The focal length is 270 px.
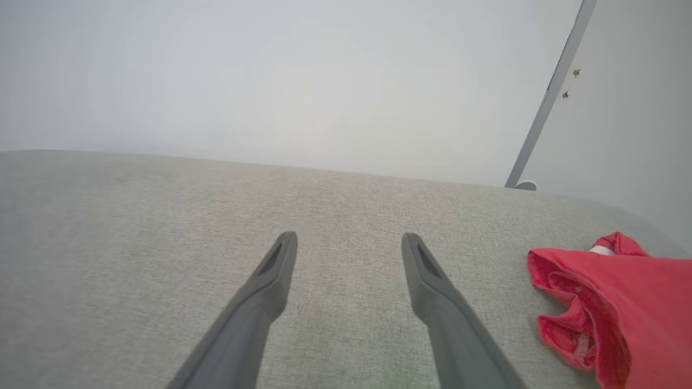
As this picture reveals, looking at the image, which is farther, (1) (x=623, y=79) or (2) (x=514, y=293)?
(1) (x=623, y=79)

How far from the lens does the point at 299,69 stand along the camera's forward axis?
429mm

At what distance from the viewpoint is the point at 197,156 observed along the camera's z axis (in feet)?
1.75

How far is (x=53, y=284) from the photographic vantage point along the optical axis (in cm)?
19.1

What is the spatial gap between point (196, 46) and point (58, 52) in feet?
0.90

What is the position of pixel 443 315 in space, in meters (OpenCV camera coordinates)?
(0.027, 0.028, 0.074)

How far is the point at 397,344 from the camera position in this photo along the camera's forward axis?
16.6 centimetres

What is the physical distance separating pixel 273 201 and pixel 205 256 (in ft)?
0.30

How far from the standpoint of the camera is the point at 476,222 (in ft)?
0.88

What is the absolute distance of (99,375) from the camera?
147mm

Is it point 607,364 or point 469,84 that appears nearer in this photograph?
point 607,364

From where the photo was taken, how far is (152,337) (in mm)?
164

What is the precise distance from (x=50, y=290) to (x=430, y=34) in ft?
1.67

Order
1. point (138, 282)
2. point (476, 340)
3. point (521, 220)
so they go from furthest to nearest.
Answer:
point (521, 220) > point (138, 282) > point (476, 340)

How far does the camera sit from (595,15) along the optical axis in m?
0.38

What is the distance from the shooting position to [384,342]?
0.545 feet

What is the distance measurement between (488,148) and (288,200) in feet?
1.24

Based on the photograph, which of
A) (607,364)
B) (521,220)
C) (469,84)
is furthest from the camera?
(469,84)

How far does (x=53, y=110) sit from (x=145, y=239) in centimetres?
55.8

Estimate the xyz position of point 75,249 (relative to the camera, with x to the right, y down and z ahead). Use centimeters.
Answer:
(-23.3, 2.9, 22.0)

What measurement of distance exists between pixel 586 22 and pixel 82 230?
2.273ft

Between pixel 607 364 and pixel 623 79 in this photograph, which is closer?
pixel 607 364

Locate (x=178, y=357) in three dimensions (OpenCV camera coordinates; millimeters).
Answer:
(-101, 85, 156)
